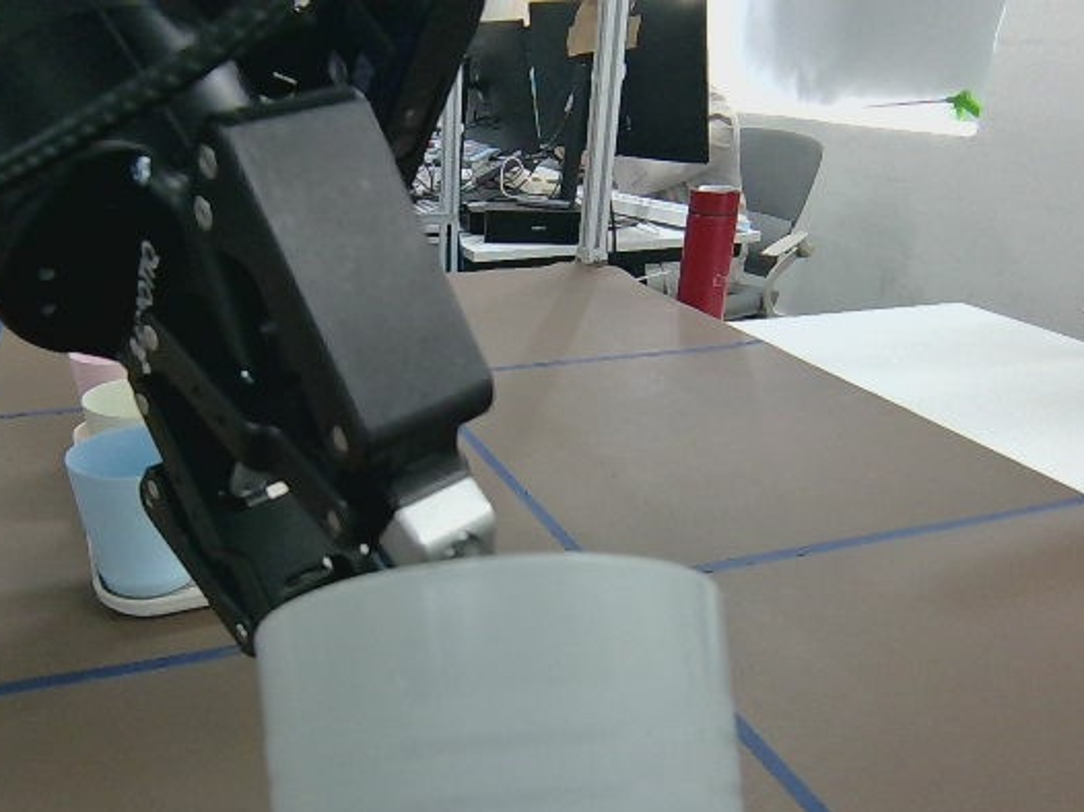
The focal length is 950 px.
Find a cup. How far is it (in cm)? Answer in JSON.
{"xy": [507, 808], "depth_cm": 11.7}
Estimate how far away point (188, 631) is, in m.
0.533
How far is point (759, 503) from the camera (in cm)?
68.4
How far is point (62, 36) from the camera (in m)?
0.194
